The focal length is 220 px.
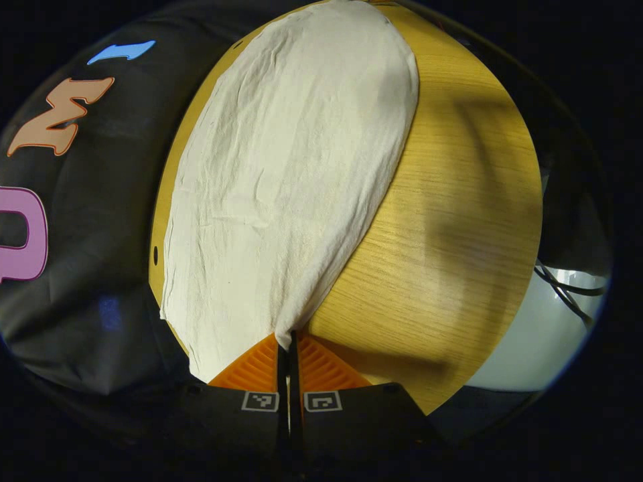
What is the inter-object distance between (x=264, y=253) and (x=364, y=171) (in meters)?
0.094

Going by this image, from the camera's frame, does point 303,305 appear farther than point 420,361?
Yes

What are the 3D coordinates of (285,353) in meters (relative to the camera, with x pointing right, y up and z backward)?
(-0.019, -0.075, -0.109)

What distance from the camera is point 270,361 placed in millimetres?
95

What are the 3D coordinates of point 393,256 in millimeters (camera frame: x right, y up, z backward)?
(37, -8, -105)

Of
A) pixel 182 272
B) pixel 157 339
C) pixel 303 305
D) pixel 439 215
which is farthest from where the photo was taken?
pixel 157 339

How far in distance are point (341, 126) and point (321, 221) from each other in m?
0.070

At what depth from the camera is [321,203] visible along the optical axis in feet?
0.408

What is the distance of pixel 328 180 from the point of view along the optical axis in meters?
0.122

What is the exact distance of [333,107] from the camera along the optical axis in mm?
120

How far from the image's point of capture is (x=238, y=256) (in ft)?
0.552

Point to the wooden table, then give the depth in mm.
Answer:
(452, 234), 87 mm

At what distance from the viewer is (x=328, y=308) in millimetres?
126

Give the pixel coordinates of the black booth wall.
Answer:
(91, 221)

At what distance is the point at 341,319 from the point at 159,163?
2.278 feet

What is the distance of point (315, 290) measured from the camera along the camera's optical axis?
0.411ft

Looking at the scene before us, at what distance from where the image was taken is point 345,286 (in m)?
0.120

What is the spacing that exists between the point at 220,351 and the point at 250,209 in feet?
0.570

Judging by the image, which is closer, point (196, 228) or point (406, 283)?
point (406, 283)
